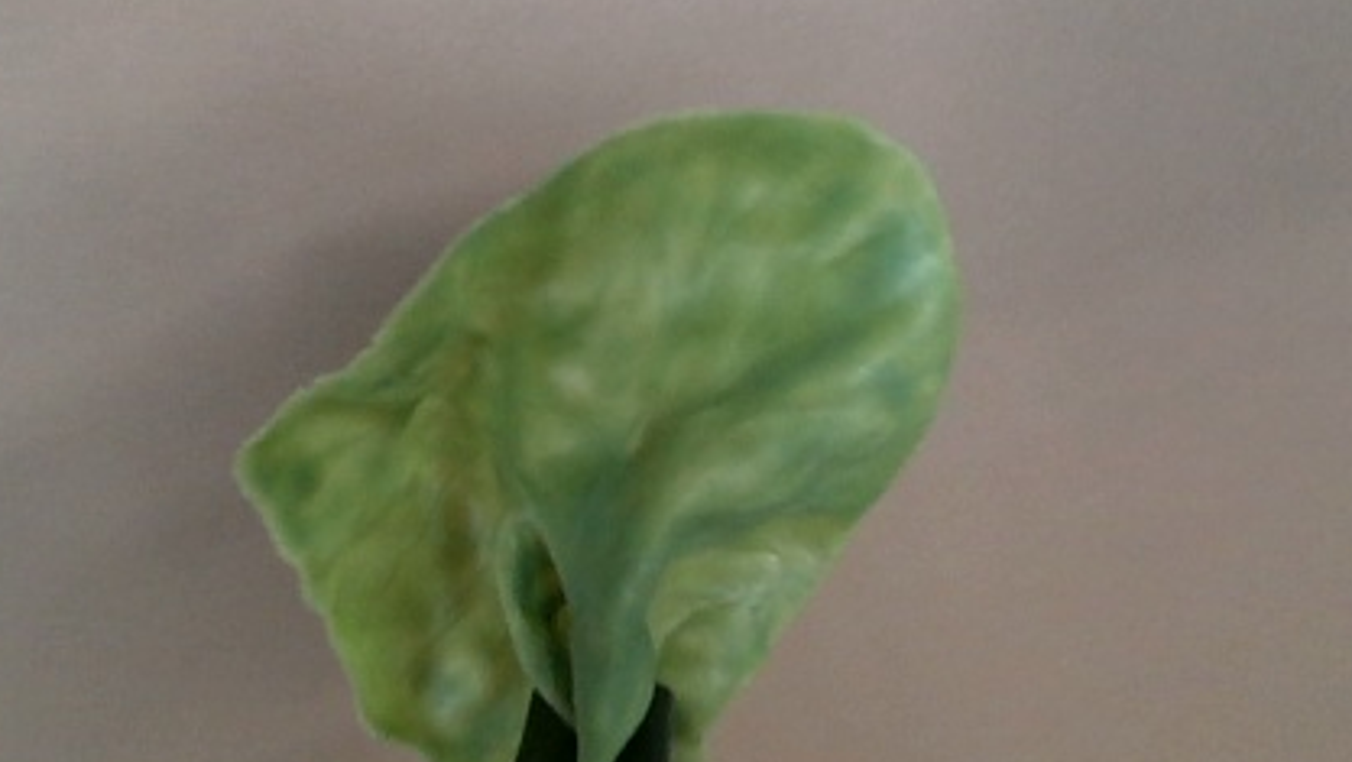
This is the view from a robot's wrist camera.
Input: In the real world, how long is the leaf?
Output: 9.0 cm.
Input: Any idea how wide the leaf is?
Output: 6.0 cm.
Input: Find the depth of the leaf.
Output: 14.9 cm.
